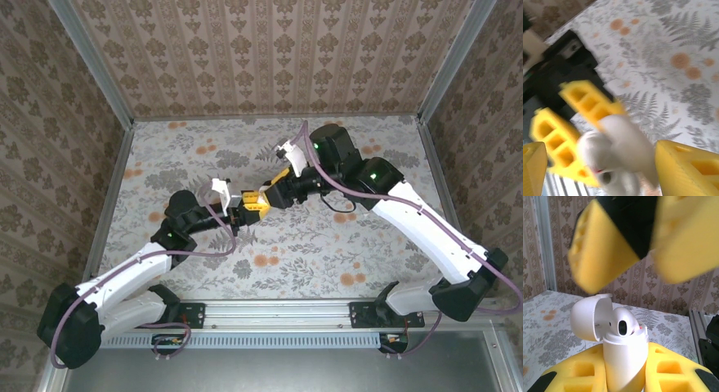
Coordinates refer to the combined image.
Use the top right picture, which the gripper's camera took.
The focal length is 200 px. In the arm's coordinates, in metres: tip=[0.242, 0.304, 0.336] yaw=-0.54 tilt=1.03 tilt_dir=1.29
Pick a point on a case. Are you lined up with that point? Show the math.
Case: pixel (629, 138)
Spot straight below the gripper: (610, 153)
Error right in the image ≈ 0.011 m
Error up in the image ≈ 0.007 m
Image right, in the arm's axes = (cos(yaw), sin(yaw)) = (cos(-0.54), sin(-0.54)) = (0.858, -0.514)
Image up, in the arm's axes = (-sin(yaw), cos(yaw)) = (0.514, 0.858)
Move = error right × image right + error up × image up = 0.011 × (0.858, -0.514) + 0.007 × (0.514, 0.858) = (0.013, 0.000) m
Target = tip + move = (0.242, 0.304) + (0.013, 0.000) = (0.255, 0.304) m
Length of the move = √(0.013² + 0.000²) = 0.013 m
Lined up (within 0.02 m)? 0.013 < 0.02, so yes
